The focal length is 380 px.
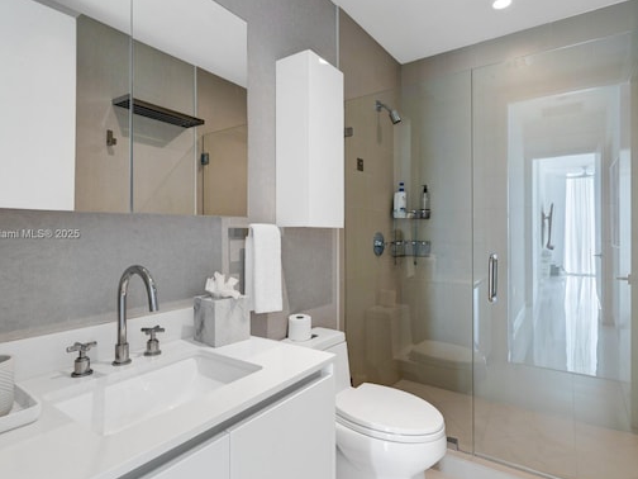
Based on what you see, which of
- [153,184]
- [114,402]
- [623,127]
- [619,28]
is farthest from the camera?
[619,28]

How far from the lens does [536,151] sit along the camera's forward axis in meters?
2.04

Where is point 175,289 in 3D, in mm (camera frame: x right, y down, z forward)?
(-490, 170, 1298)

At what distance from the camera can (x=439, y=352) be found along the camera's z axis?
233cm

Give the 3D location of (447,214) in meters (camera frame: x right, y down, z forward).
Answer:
(0.78, -0.15, 2.28)

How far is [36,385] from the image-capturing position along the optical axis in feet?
3.01

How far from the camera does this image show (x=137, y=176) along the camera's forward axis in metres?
1.12

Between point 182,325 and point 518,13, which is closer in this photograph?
point 182,325

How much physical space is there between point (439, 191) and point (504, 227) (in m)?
0.43

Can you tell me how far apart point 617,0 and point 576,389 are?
2.13 metres

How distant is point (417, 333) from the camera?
7.82ft

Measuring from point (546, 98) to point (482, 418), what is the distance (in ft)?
5.85

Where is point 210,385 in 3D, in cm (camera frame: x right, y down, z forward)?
(-33, 44, 115)

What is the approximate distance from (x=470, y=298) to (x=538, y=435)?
2.49 ft

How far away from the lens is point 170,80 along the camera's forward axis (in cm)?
121

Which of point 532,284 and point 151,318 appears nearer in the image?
point 151,318

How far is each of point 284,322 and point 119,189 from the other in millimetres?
936

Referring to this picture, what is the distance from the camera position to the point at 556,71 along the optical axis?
6.44 feet

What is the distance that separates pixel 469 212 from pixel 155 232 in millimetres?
1710

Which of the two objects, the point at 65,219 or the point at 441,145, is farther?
the point at 441,145

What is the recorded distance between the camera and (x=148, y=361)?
1.10m

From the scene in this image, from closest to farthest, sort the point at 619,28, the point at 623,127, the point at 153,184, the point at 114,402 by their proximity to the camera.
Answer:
the point at 114,402
the point at 153,184
the point at 623,127
the point at 619,28

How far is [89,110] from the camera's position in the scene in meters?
1.00
